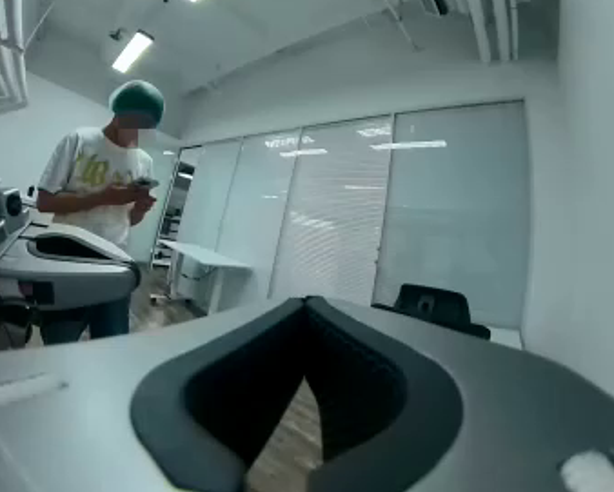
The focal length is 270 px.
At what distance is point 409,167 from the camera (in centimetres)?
230.0

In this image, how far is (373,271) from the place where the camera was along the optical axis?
8.043 feet

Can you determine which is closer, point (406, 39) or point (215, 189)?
point (406, 39)

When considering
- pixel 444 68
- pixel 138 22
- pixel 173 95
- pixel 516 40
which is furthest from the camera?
pixel 173 95

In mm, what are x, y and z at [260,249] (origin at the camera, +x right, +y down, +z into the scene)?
(-550, 52, 3308)

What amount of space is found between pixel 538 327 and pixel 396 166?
173.3cm

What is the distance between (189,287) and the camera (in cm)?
382.2

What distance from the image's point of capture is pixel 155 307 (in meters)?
3.39

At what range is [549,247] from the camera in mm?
1601

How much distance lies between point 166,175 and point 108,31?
9.031 ft

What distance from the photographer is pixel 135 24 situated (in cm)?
260.4

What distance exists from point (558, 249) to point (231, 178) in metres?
3.80

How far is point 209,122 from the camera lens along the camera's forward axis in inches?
174.09

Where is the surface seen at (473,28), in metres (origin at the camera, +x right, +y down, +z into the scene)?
(1.684, -2.037, 1.873)

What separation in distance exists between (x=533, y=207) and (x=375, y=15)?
2636mm

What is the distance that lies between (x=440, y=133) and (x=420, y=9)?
5.260ft

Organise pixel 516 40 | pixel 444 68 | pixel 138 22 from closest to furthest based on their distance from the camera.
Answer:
pixel 516 40 → pixel 444 68 → pixel 138 22

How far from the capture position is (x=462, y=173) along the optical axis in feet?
6.64

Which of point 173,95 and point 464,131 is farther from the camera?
point 173,95

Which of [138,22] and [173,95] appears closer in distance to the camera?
[138,22]

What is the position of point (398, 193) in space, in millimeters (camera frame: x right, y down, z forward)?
(822, -447, 2352)

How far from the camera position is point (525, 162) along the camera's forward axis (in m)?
1.71

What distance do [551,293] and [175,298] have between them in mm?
4163
